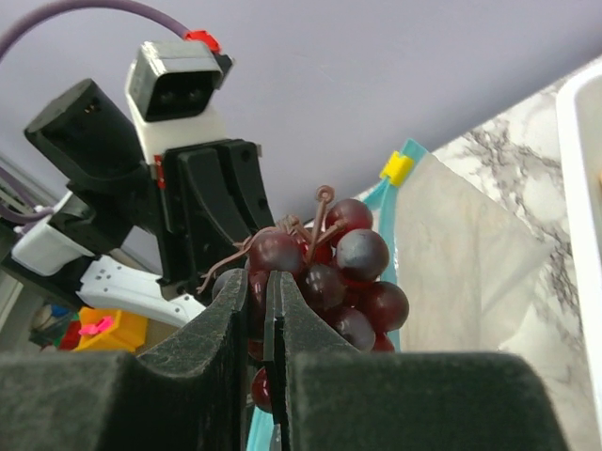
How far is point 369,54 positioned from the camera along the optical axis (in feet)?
2.02

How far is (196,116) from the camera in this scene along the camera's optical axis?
0.26 m

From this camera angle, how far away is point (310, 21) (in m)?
0.57

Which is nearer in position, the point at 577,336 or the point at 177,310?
the point at 577,336

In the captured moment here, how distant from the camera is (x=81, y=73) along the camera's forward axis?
22.33 inches

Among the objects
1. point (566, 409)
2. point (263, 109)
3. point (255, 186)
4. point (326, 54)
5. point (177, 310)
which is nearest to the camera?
point (255, 186)

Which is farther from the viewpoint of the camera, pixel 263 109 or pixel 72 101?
pixel 263 109

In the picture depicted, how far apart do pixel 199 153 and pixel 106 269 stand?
0.38 m

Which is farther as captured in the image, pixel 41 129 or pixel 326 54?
pixel 326 54

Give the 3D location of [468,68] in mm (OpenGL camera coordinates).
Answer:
(262, 246, -648)

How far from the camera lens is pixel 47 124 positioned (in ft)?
0.84

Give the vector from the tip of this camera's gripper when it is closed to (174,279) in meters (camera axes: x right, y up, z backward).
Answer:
(-0.068, -0.016, -0.112)

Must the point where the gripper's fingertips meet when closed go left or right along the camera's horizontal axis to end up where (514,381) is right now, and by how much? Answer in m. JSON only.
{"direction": "right", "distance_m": 0.031}

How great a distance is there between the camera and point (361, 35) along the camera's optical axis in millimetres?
595

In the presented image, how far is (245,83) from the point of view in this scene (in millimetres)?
615

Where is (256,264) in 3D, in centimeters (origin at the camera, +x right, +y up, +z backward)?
(-1.7, -1.4, -15.1)

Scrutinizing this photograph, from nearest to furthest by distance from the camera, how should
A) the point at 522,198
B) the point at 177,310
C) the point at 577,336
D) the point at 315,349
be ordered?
1. the point at 315,349
2. the point at 577,336
3. the point at 177,310
4. the point at 522,198

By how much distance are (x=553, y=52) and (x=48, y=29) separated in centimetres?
74.3

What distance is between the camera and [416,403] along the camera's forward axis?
0.03 m

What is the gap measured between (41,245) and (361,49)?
505mm

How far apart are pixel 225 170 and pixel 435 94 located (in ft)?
1.72

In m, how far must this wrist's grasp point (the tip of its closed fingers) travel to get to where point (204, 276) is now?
0.12

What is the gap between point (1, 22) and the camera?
51.7 centimetres

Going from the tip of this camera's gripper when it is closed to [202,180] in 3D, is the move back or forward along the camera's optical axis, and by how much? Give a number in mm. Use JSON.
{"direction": "forward", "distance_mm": 84}

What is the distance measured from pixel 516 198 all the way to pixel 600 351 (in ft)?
1.04

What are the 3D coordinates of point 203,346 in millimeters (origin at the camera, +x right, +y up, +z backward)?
(-19, -24, -79)

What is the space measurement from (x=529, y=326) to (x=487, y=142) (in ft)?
1.01
